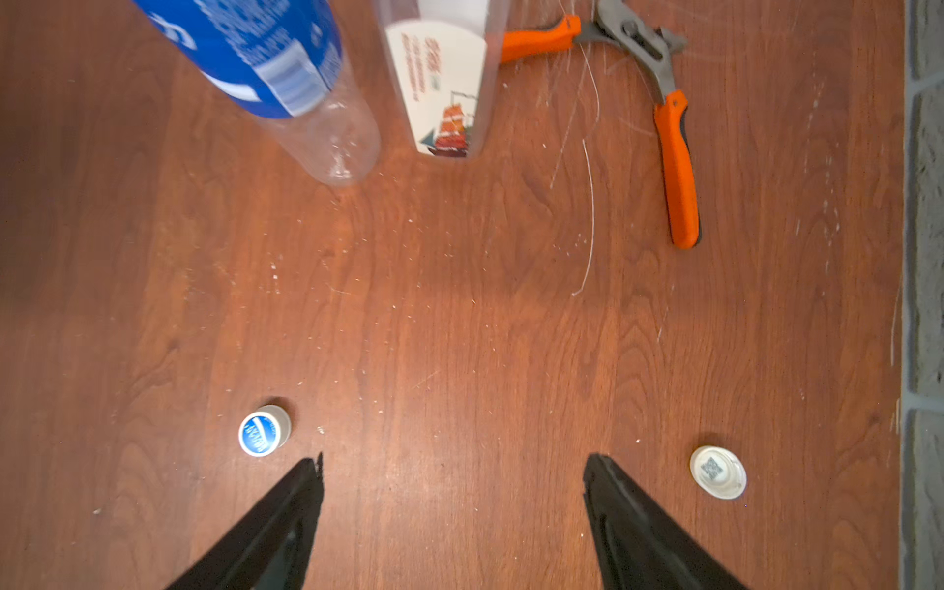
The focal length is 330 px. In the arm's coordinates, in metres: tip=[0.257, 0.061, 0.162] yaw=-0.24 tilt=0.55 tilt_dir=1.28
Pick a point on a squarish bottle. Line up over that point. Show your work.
Squarish bottle: pixel (263, 47)
Going straight down, the gripper lands at: (450, 380)
Error right in the image: about -0.073 m
Error up in the image: about 0.135 m
Image right, in the arm's axes = (cos(yaw), sin(yaw)) = (cos(-0.24), sin(-0.24)) = (0.971, -0.238)
Image up, in the arm's axes = (-sin(yaw), cos(yaw)) = (0.238, 0.971)
Move = error right * image right + error up * image up = -0.073 * (0.971, -0.238) + 0.135 * (0.238, 0.971) = (-0.039, 0.148) m
Goal = tip + move = (0.257, 0.061) + (-0.039, 0.148) = (0.218, 0.209) m
Length of the move = sqrt((-0.039)^2 + 0.148^2) = 0.153 m
Lined up before the move (within 0.02 m)? 0.153 >= 0.02, so no
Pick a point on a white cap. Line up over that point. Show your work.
White cap: pixel (719, 474)
Going straight down, the gripper lands at: (450, 380)
Error right in the image: about 0.193 m
Error up in the image: about -0.059 m
Image right, in the arm's axes = (cos(yaw), sin(yaw)) = (cos(-0.24), sin(-0.24)) = (0.971, -0.238)
Image up, in the arm's axes = (-sin(yaw), cos(yaw)) = (0.238, 0.971)
Move = error right * image right + error up * image up = 0.193 * (0.971, -0.238) + (-0.059) * (0.238, 0.971) = (0.173, -0.103) m
Goal = tip + move = (0.257, 0.061) + (0.173, -0.103) = (0.430, -0.042) m
Length of the move = sqrt(0.173^2 + (-0.103)^2) = 0.201 m
Lined up before the move (within 0.02 m)? 0.201 >= 0.02, so no
